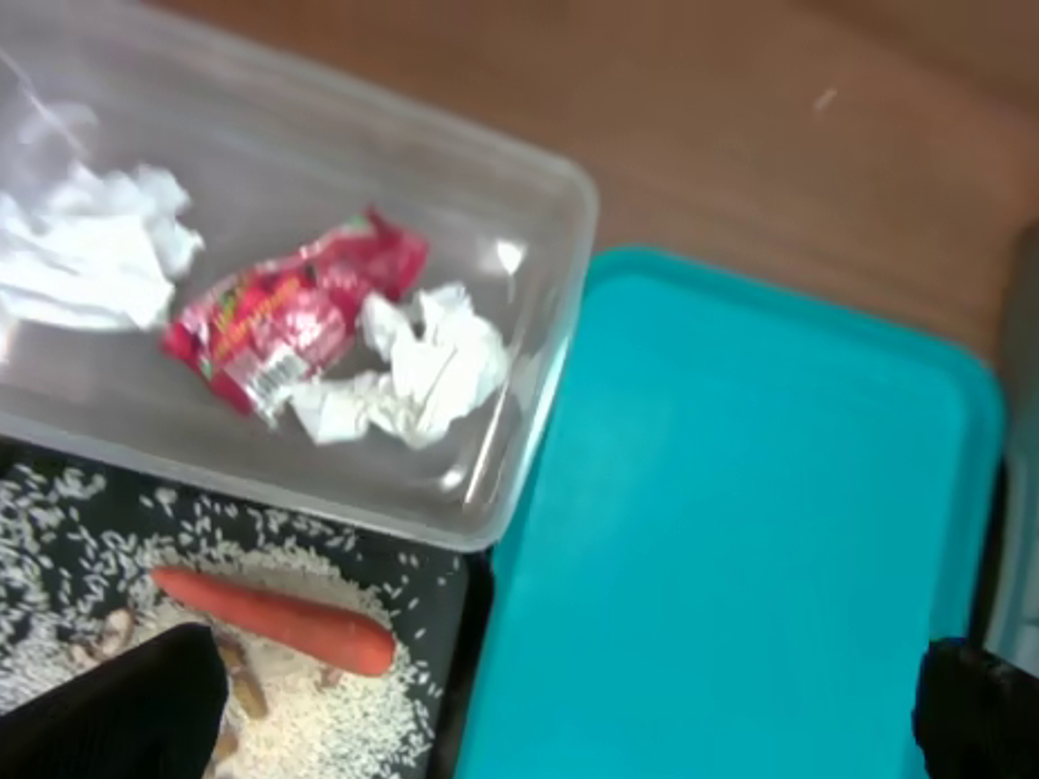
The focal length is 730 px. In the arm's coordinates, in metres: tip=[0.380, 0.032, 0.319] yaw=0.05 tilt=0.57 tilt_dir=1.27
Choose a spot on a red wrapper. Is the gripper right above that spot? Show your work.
Red wrapper: at (263, 333)
Spot straight below the gripper: (445, 506)
Error right in the image ≈ -0.098 m
Error up in the image ≈ 0.091 m
Image right, in the arm's axes = (cos(yaw), sin(yaw)) = (cos(0.05), sin(0.05)) = (0.999, 0.050)
Image up, in the arm's axes = (-sin(yaw), cos(yaw)) = (-0.050, 0.999)
Move = error right × image right + error up × image up = -0.098 × (0.999, 0.050) + 0.091 × (-0.050, 0.999) = (-0.102, 0.086) m
New position = tip + move = (0.380, 0.032) + (-0.102, 0.086) = (0.278, 0.118) m
Distance to move = √((-0.102)² + 0.086²) = 0.133 m
Lined up (within 0.02 m)? 0.133 ≥ 0.02, so no
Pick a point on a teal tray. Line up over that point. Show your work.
Teal tray: at (737, 557)
Spot straight below the gripper: (445, 506)
Error right in the image ≈ 0.178 m
Error up in the image ≈ -0.032 m
Image right, in the arm's axes = (cos(yaw), sin(yaw)) = (cos(0.05), sin(0.05)) = (0.999, 0.050)
Image up, in the arm's axes = (-sin(yaw), cos(yaw)) = (-0.050, 0.999)
Move = error right × image right + error up × image up = 0.178 × (0.999, 0.050) + (-0.032) × (-0.050, 0.999) = (0.179, -0.023) m
New position = tip + move = (0.380, 0.032) + (0.179, -0.023) = (0.559, 0.009) m
Distance to move = √(0.179² + (-0.023)²) = 0.180 m
Already lined up (within 0.02 m)? 0.180 ≥ 0.02, so no
